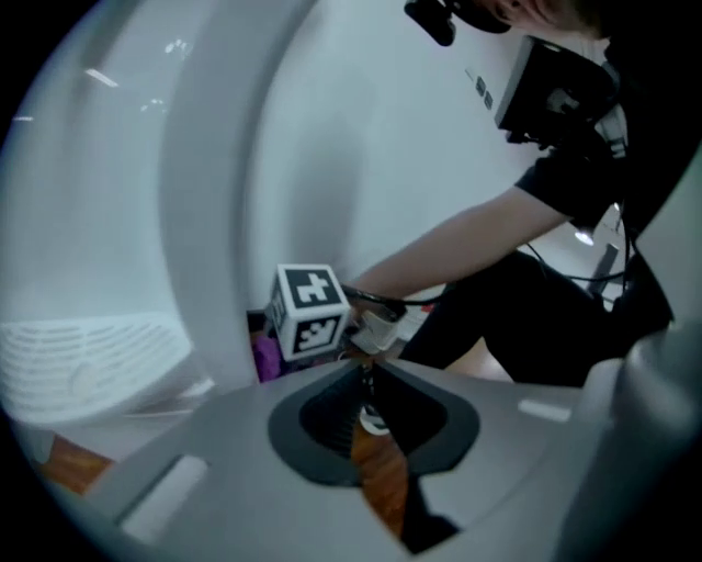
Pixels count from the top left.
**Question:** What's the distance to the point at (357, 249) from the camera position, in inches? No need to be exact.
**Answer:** Approximately 24 inches

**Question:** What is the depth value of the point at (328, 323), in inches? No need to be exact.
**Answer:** Approximately 6 inches

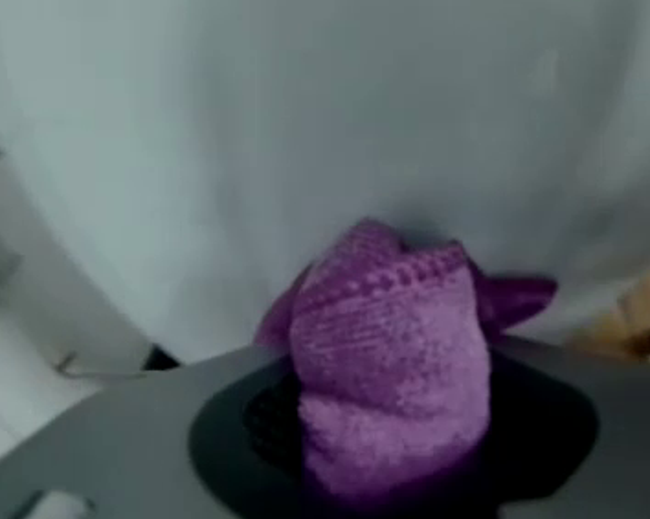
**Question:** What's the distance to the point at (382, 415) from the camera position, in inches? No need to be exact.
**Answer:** Approximately 3 inches

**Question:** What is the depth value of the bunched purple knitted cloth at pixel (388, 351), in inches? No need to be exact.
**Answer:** Approximately 3 inches

